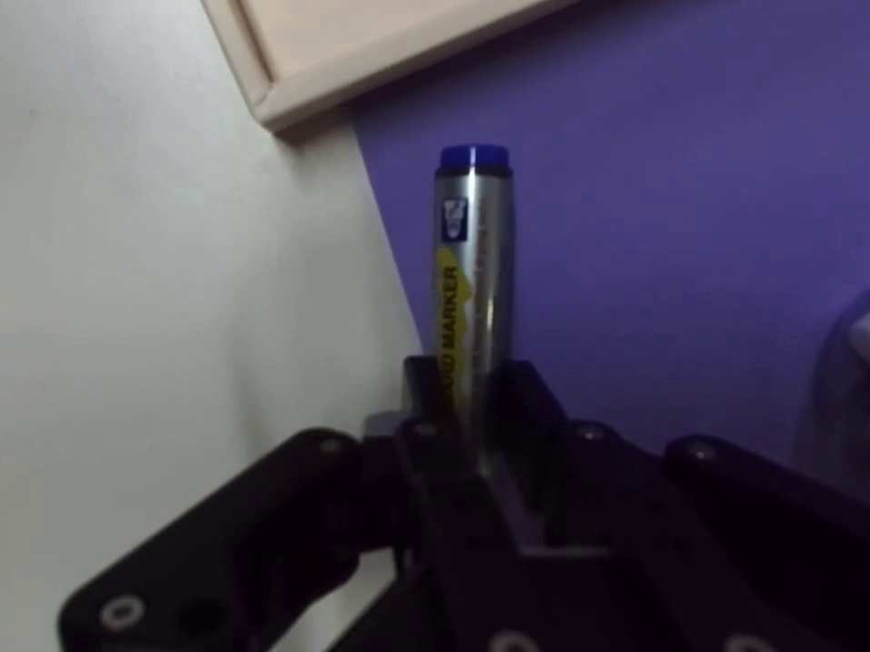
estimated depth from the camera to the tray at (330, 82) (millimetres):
159
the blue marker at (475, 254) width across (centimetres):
2
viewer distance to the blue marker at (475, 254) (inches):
6
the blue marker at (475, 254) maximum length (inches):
3
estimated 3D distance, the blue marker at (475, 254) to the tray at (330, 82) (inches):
2
